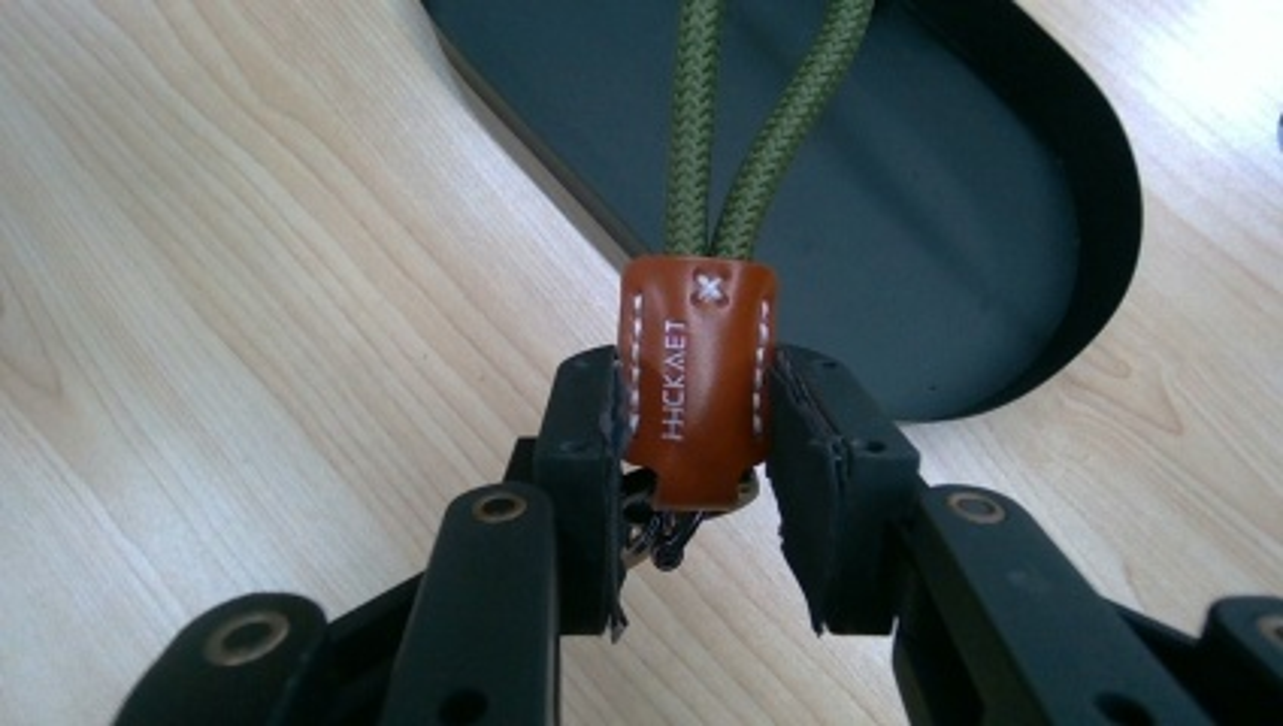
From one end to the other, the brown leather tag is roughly 1.3 inches.
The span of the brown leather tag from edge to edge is 0.7 inches.
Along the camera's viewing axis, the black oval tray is 9.4 inches out.
